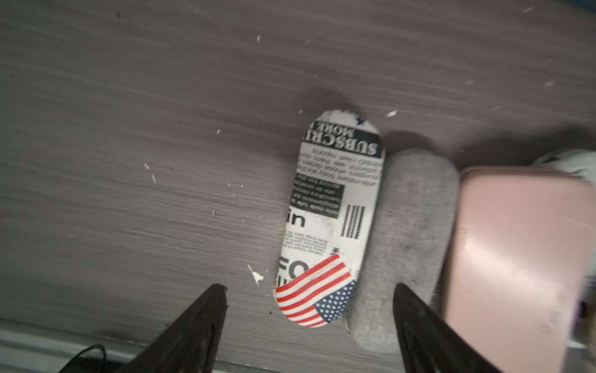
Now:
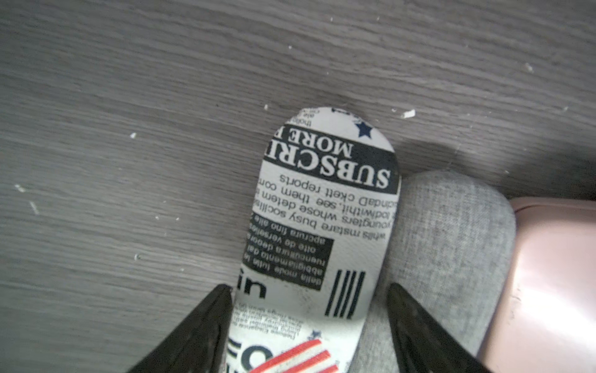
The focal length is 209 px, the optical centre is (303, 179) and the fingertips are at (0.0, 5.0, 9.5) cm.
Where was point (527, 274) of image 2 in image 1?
[470, 212]
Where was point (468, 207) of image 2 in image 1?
[428, 169]
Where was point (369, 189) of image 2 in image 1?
[364, 155]
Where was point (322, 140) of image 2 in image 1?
[336, 128]
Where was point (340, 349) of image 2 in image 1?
[352, 261]
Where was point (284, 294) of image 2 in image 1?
[316, 222]
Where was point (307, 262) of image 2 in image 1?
[329, 200]
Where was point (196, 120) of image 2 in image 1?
[257, 121]
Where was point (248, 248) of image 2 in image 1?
[294, 195]
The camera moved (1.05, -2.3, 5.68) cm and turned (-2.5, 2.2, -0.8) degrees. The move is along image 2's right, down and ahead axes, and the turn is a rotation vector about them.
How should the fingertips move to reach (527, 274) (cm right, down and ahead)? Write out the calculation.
Same point in image 1: (470, 212)
Lens distortion: small
Corrected for the turn = (470, 212) rotated by (2.5, -2.2, 0.8) degrees = (456, 204)
Parallax in x = 456 - 527 = -71 px
Pixels from centre = 456 - 303 = 153 px
Depth = (focal length × move right - pixels from centre × move ahead) / parallax = (209 × 1.05 - 153 × 5.68) / (-71) = (219.45 - 869.04) / (-71) = -649.59 / (-71) = 9.1 cm
Right of the camera ≈ 9.8 cm
Down from the camera ≈ 3.9 cm
Offset = (right, down, depth) - fingertips = (9.8, 3.9, 9.1) - (0.0, 5.0, 9.5) = (9.8, -1.1, -0.4) cm
Would the fingertips close on that exact spot? no
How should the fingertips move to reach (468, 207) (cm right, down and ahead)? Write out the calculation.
Same point in image 1: (428, 169)
Lens distortion: small
Corrected for the turn = (428, 169) rotated by (2.5, -2.2, 0.8) degrees = (418, 162)
Parallax in x = 418 - 468 = -50 px
Pixels from centre = 418 - 303 = 115 px
Depth = (focal length × move right - pixels from centre × move ahead) / parallax = (209 × 1.05 - 115 × 5.68) / (-50) = (219.45 - 653.2) / (-50) = -433.75 / (-50) = 8.7 cm
Right of the camera = (x - centre x) × depth / focal length = (468 - 303) × 8.7 / 209 = 6.9 cm
Down from the camera = (y - centre y) × depth / focal length = (207 - 179) × 8.7 / 209 = 1.2 cm
Offset = (right, down, depth) - fingertips = (6.9, 1.2, 8.7) - (0.0, 5.0, 9.5) = (6.9, -3.8, -0.8) cm
Would the fingertips close on that exact spot? no
